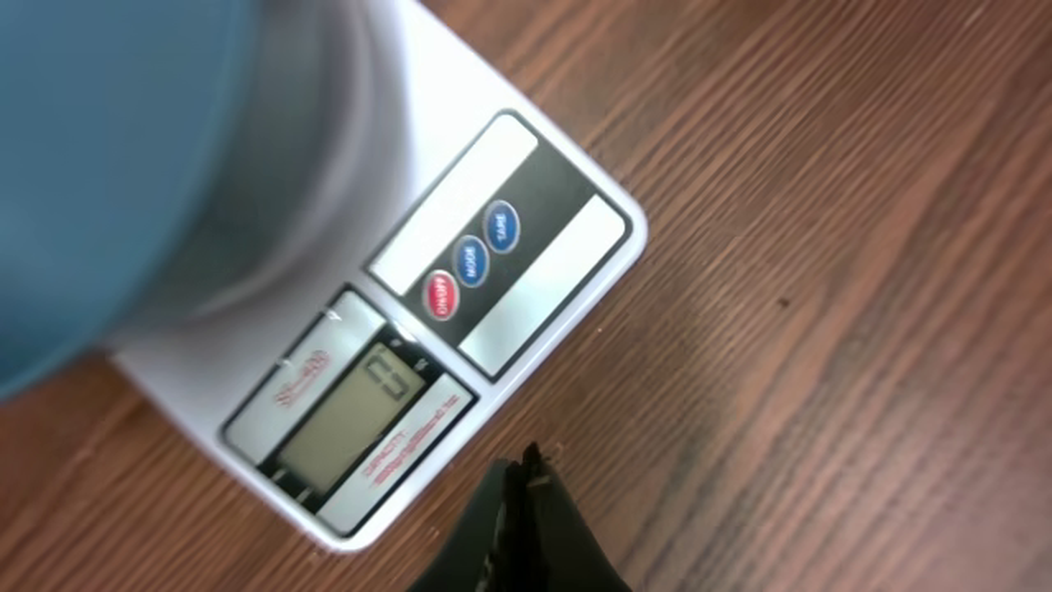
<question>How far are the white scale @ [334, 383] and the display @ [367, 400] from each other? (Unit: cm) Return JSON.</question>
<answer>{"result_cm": 1.2}</answer>
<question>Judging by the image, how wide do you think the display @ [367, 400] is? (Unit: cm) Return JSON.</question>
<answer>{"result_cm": 2.1}</answer>
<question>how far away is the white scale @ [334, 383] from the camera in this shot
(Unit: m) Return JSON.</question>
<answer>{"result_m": 0.170}</answer>
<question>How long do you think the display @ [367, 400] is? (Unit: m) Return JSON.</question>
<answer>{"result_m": 0.052}</answer>
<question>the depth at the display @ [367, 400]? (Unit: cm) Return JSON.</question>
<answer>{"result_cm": 17.1}</answer>
